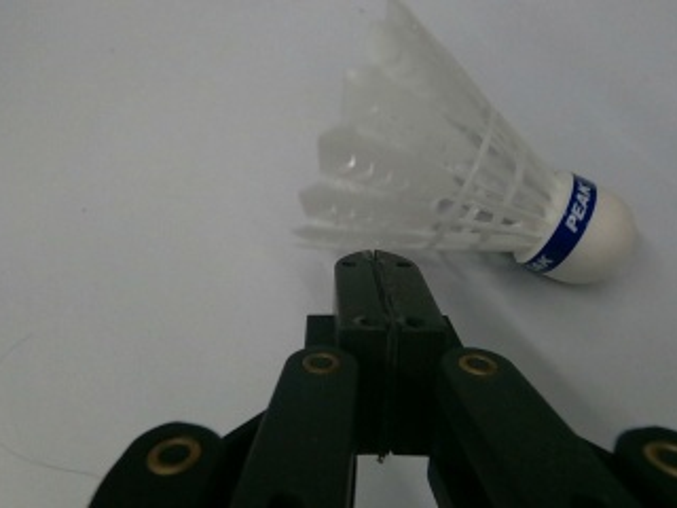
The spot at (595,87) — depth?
14.6 centimeters

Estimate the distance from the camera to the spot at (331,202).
13.1 centimeters

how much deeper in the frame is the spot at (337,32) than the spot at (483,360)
10.0 centimeters

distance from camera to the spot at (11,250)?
16.3 centimeters

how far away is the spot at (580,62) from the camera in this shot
15.0 centimeters

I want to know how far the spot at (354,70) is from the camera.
16.1 centimeters

